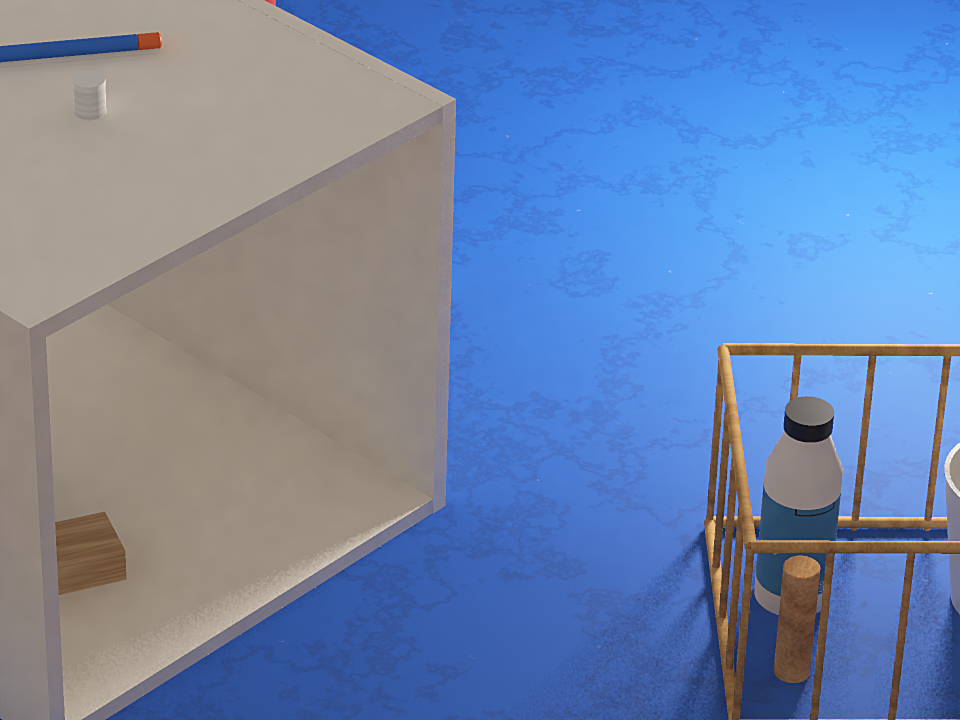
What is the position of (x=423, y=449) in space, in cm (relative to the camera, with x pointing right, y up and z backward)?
(-3.6, -5.7, -241.3)

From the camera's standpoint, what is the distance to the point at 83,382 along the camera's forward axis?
252.2cm

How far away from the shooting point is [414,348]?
2.375 m

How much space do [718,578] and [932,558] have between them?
0.471 feet

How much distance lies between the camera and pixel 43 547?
2.148 meters

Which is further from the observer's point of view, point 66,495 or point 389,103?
point 66,495

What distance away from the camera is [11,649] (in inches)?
87.30

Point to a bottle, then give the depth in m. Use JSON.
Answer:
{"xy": [799, 494], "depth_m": 2.302}

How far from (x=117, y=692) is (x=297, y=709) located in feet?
0.356

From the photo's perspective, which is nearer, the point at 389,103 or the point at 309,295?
the point at 389,103

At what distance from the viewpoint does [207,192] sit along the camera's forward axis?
2173 millimetres

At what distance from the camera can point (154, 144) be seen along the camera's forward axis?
221.4 centimetres

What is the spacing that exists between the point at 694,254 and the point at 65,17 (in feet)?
1.833

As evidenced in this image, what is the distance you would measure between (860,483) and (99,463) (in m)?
0.491

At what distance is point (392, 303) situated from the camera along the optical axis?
237.1cm

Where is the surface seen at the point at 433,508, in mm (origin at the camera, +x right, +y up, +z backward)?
(-30, -96, -2432)

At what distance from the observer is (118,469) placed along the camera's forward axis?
244.5cm
